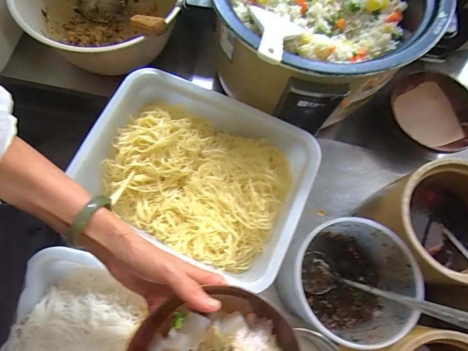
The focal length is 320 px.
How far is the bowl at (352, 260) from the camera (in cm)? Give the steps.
Edges: (303, 239), (415, 326)
True span ≈ 19.8 cm
Span in the image = √((415 − 303)² + (326 − 239)²) = 142 px
Distance from the camera = focal length × true span ÷ span in the image = 320 × 19.8 ÷ 142 = 44.6 cm
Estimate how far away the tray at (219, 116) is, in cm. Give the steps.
Edges: (103, 109), (297, 225)
True span ≈ 36.1 cm
Span in the image = √((297 − 103)² + (225 − 109)²) = 226 px
Distance from the camera = focal length × true span ÷ span in the image = 320 × 36.1 ÷ 226 = 51.1 cm
